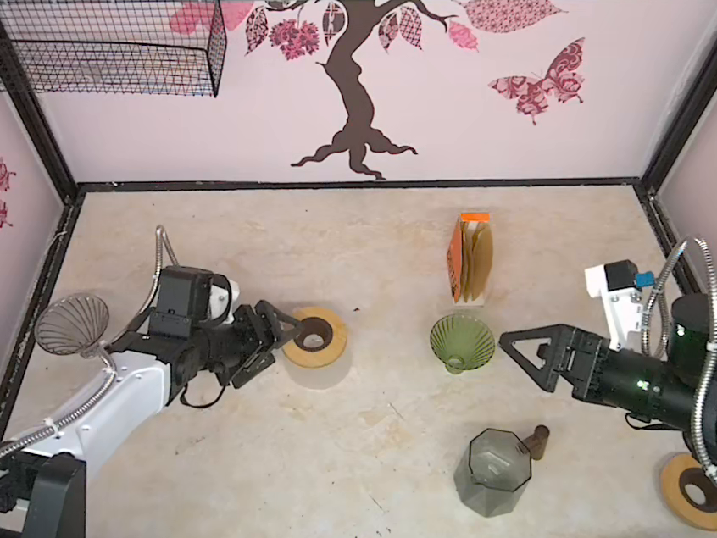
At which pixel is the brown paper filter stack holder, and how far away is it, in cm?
(469, 252), 103.2 cm
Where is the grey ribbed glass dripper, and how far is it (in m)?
(68, 326), 0.968 m
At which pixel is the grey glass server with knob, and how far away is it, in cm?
(495, 472), 91.7 cm
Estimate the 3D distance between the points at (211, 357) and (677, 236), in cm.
96.2
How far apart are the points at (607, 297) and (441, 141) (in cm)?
65.5
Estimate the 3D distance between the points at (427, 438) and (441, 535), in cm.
13.5
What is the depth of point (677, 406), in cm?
55.0
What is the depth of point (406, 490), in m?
0.861
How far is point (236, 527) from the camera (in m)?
0.829
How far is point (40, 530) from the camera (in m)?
0.427
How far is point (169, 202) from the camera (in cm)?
120.8
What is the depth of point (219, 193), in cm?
122.9
